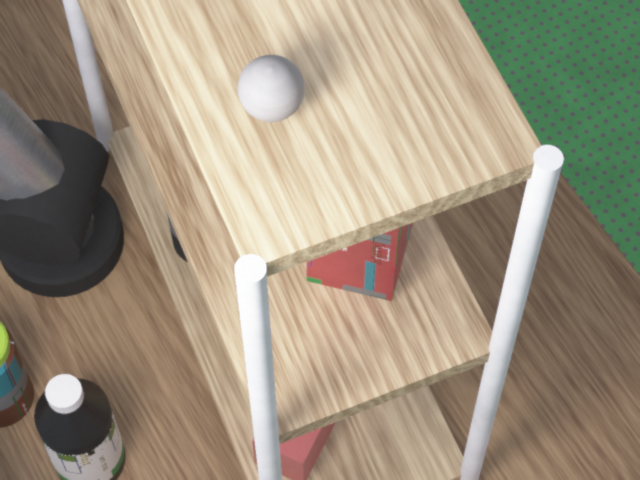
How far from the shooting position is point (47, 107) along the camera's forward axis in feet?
5.210

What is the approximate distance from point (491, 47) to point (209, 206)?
1344 millimetres

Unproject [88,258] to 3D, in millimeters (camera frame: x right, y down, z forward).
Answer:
(-224, 18, 1464)

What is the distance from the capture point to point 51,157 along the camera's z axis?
1370 millimetres

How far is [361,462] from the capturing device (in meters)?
1.383

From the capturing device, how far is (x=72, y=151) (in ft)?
4.590

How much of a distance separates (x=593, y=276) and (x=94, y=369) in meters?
0.495

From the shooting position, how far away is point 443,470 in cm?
137.9

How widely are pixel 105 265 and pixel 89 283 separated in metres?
0.024

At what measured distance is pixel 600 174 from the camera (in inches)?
92.26

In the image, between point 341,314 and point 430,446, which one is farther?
point 430,446

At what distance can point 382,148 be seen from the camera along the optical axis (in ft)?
2.950

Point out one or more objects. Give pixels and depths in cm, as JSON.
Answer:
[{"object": "ball", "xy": [271, 88], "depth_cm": 87.6}]

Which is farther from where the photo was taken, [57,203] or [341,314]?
[57,203]

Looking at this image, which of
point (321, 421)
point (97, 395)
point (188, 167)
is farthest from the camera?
point (97, 395)

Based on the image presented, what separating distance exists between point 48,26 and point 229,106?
77.7cm

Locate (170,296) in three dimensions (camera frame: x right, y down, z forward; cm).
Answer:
(-14.6, 5.5, 148.2)

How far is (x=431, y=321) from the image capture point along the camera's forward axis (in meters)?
1.148
